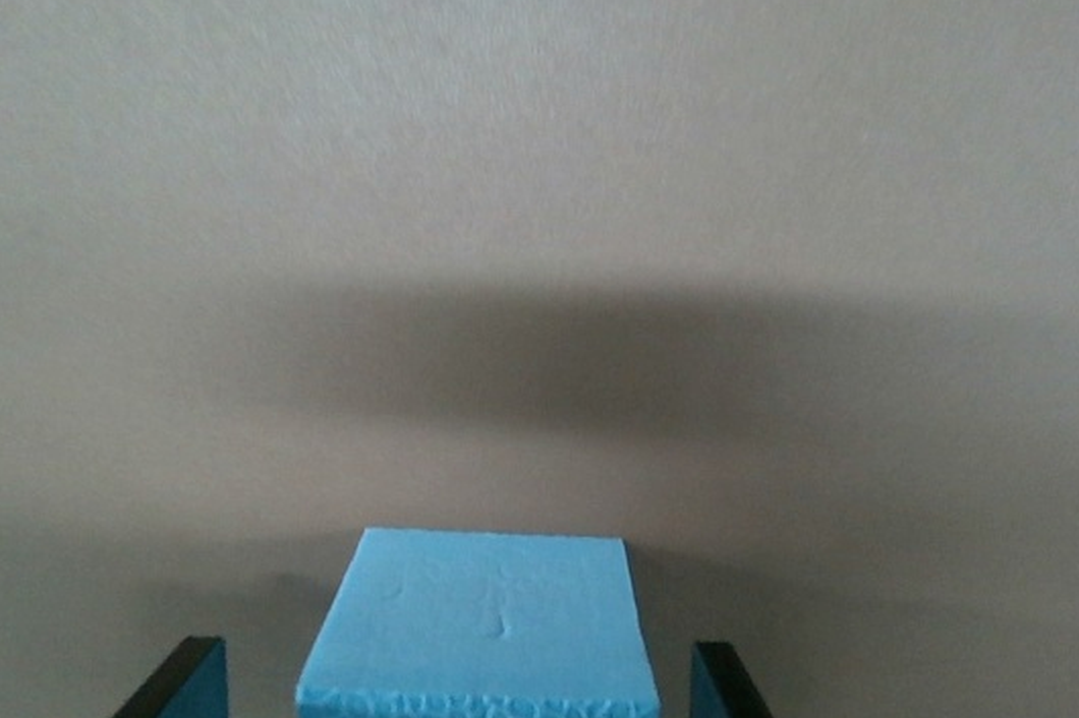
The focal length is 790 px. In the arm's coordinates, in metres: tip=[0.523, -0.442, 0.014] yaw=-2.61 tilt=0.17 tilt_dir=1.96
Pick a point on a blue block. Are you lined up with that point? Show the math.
Blue block: at (475, 676)
Where the gripper would land: (461, 656)
Offset right in the picture ~ 0.005 m
Offset up in the picture ~ 0.019 m (measured in the arm's xy plane; from this camera angle, the point appears below the landing spot)
Picture right, in the arm's axes = (cos(yaw), sin(yaw)) = (cos(-2.61), sin(-2.61)) = (-0.862, -0.507)
Picture up, in the arm's axes = (-sin(yaw), cos(yaw)) = (0.507, -0.862)
Move = offset right * picture right + offset up * picture up = 0.005 * (-0.862, -0.507) + 0.019 * (0.507, -0.862) = (0.005, -0.019) m
Goal = tip + move = (0.523, -0.442) + (0.005, -0.019) = (0.528, -0.461) m
Length of the move = sqrt(0.005**2 + (-0.019)**2) = 0.01965 m
Lined up (within 0.02 m)? 0.01965 < 0.02, so yes
